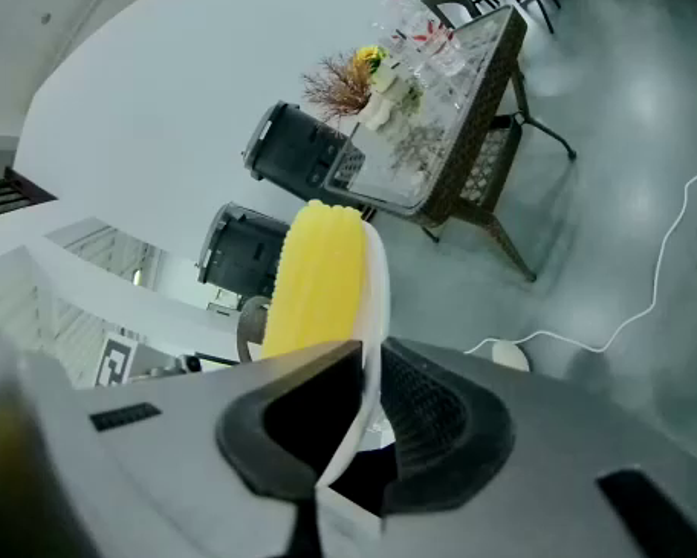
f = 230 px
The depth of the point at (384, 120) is 58.1 centimeters.
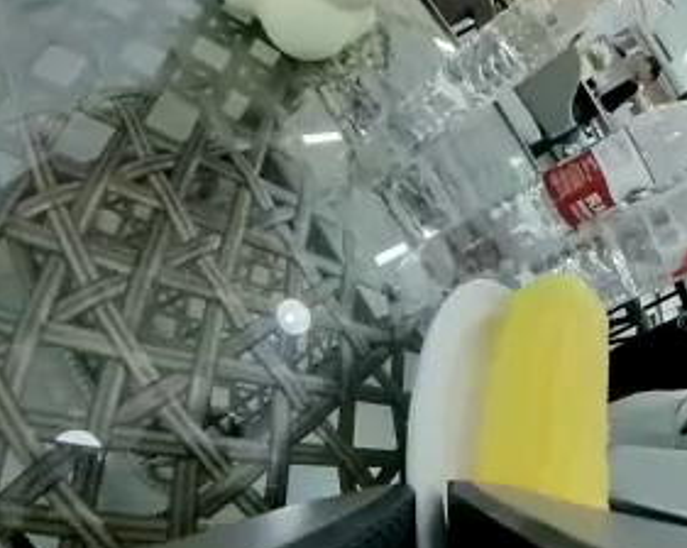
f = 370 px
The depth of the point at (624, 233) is 21.0 centimeters.
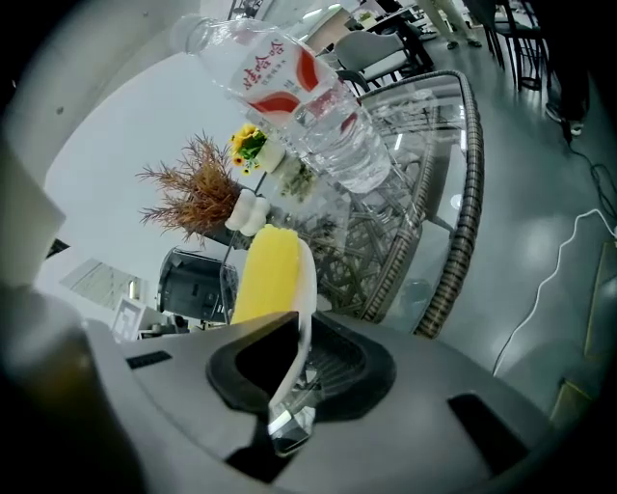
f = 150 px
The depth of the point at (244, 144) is 37.5 centimeters.
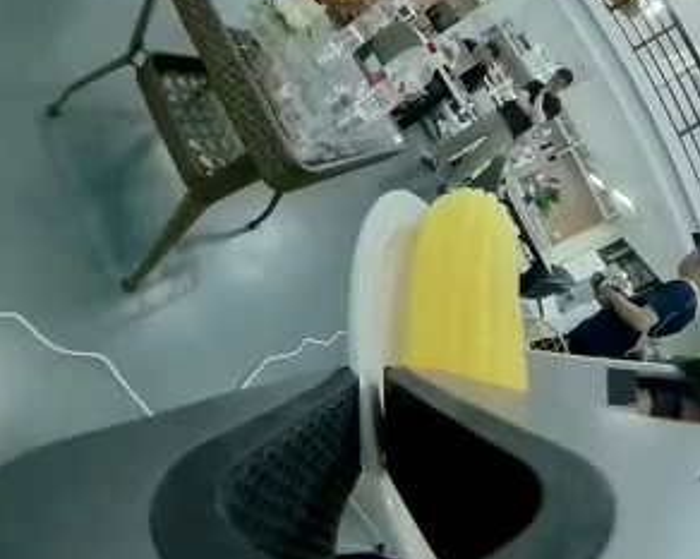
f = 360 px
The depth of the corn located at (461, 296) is 12.7 centimeters.
